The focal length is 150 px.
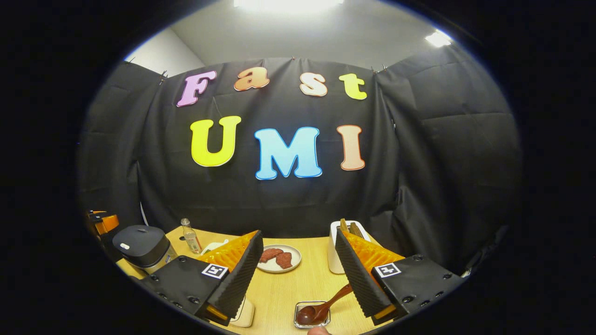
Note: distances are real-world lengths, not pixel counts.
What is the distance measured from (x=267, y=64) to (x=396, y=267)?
1313 mm

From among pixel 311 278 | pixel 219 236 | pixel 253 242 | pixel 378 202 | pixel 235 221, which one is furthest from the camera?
pixel 378 202

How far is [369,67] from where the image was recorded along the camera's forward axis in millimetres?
1044

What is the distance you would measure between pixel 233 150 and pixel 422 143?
44.32 inches

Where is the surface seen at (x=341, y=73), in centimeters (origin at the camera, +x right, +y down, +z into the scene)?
(35.1, -93.4, 98.4)

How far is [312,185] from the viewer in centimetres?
88.1

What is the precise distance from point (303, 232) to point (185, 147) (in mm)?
971

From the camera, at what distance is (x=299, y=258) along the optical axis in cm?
50.7

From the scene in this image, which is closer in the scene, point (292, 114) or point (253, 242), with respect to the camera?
point (253, 242)

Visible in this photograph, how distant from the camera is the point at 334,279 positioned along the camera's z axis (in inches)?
14.85

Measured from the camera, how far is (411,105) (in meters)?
0.716

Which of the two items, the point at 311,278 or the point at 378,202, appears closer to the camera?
the point at 311,278

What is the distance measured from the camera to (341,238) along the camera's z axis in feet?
0.399

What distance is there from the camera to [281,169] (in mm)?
851

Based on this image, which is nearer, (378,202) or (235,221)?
(235,221)

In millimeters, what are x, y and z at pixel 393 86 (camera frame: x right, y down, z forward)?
(734, -750, 833)

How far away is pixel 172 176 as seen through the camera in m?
0.714

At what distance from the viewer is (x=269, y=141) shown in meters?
0.846

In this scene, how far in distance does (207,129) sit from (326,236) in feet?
3.525

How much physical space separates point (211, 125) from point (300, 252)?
0.925m

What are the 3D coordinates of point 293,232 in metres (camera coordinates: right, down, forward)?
(-0.042, 0.435, 0.858)

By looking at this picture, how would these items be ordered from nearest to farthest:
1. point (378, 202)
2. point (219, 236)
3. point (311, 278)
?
point (311, 278) < point (219, 236) < point (378, 202)

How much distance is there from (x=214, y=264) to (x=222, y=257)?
11mm
